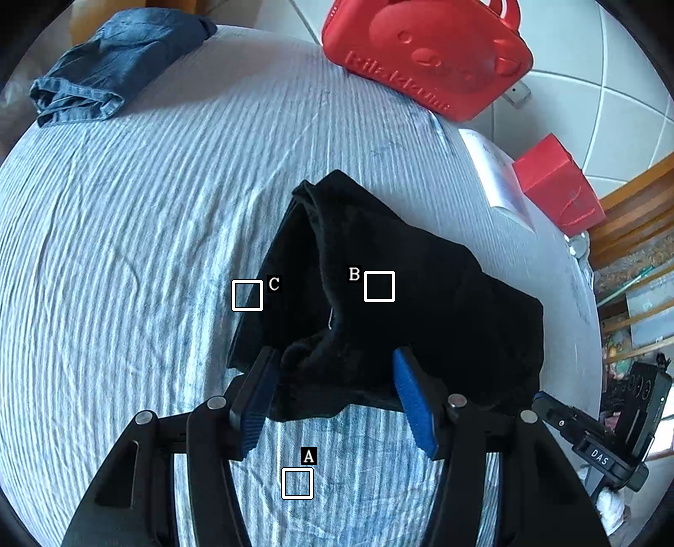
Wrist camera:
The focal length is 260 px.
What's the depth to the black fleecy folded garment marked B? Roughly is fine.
roughly 15 cm
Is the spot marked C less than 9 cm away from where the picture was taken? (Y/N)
N
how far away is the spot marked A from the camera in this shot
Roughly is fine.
roughly 14 cm
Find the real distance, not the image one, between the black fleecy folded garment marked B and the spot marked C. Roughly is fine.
roughly 9 cm
